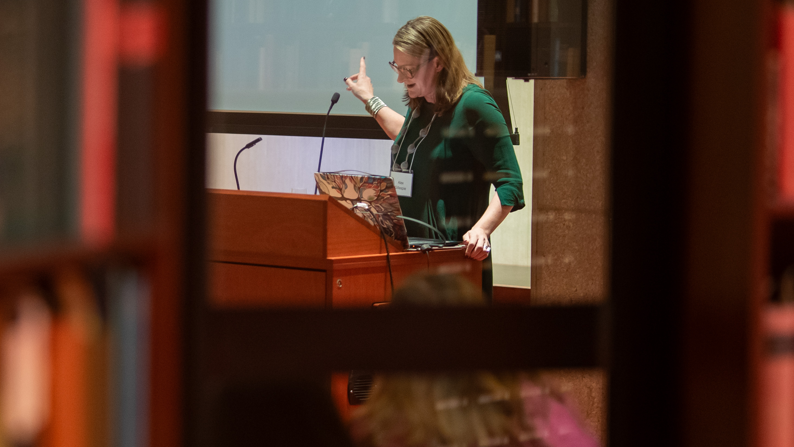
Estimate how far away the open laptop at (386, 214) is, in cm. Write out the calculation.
Edge pixels: (314, 173), (446, 240)
Real span ≈ 35.0 cm
Span in the image = √((446 - 314)² + (240 - 173)²) = 148 px
Focal length ≈ 1940 px
Distance = focal length · real span / span in the image = 1940 · 35.0 / 148 = 458.8 cm
